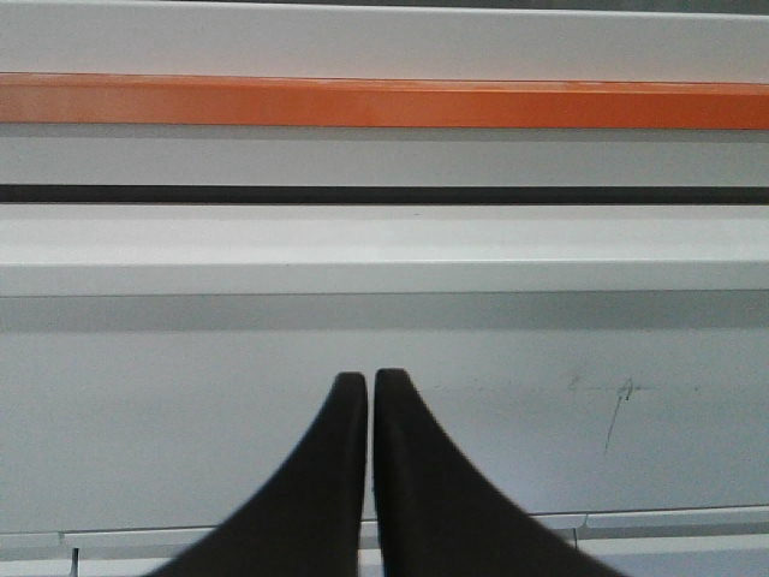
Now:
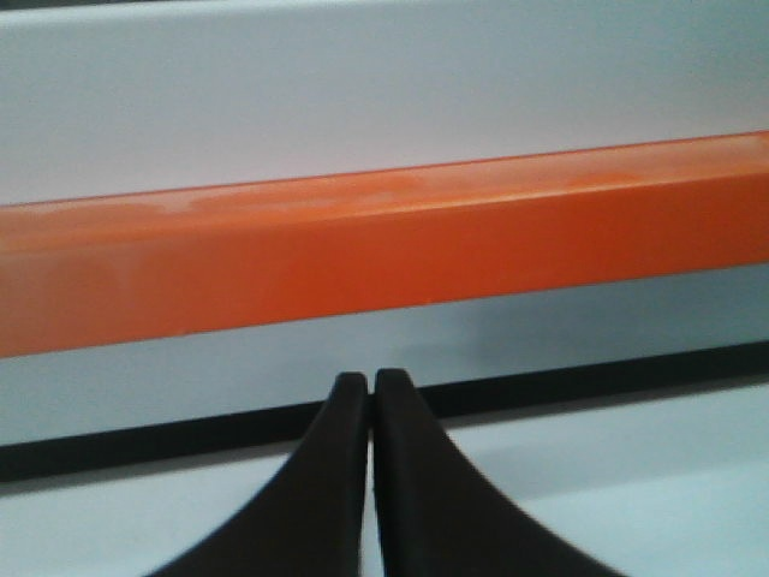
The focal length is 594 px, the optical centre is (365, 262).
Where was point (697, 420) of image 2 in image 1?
[545, 212]
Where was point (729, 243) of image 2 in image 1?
[553, 118]
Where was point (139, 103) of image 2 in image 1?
[323, 35]
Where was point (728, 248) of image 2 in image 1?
[552, 121]
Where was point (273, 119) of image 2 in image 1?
[372, 47]
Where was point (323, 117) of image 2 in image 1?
[392, 49]
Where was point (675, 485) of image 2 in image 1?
[525, 228]
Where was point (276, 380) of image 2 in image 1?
[356, 169]
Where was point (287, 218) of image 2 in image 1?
[375, 83]
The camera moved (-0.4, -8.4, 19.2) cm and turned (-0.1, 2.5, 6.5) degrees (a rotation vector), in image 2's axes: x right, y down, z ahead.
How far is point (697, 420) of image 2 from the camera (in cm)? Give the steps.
Same point in image 1: (545, 212)
Lens distortion: small
With the camera's turn undone = (545, 212) rotated by (0.1, -2.5, -6.5) degrees = (510, 193)
Shift in y = 193 − 420 = -227 px
Pixels from centre = 193 − 262 = -69 px
Depth = (focal length × move down − pixels from centre × move ahead) ÷ shift = (594 × (-8.4) − (-69) × 19.2) ÷ (-227) = (-4989.6 − (-1324.8)) ÷ (-227) = -3664.8 ÷ (-227) = 16.1 cm
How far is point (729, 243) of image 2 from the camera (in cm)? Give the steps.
Same point in image 1: (553, 118)
Lens distortion: small
With the camera's turn undone = (553, 118) rotated by (0.1, -2.5, -6.5) degrees = (508, 100)
Shift in x = 508 − 729 = -221 px
Pixels from centre = 508 − 365 = 143 px
Depth = (focal length × move right − pixels from centre × move ahead) ÷ shift = (594 × (-0.4) − 143 × 19.2) ÷ (-221) = (-237.6 − 2745.6) ÷ (-221) = -2983.2 ÷ (-221) = 13.5 cm
